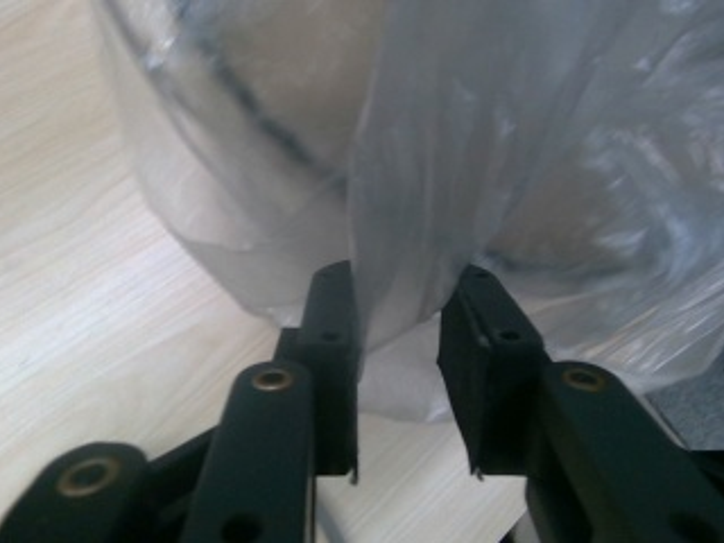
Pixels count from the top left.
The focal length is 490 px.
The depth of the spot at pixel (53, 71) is 0.332 m.
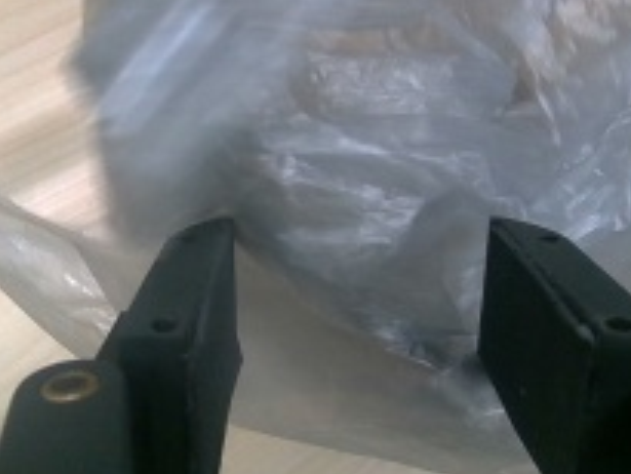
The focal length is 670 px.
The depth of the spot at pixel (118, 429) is 0.062 m.
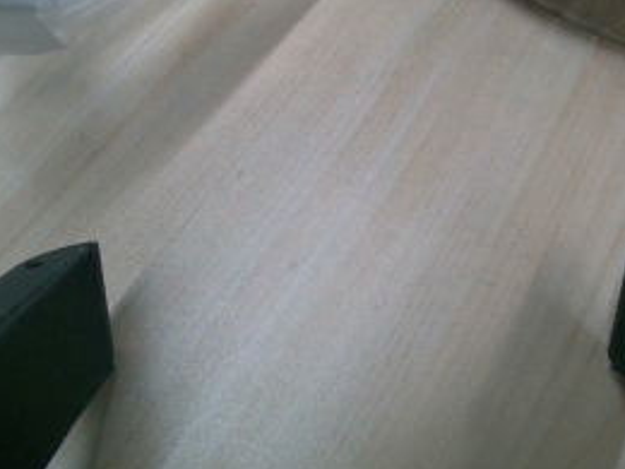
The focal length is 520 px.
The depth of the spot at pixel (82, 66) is 0.127 m.
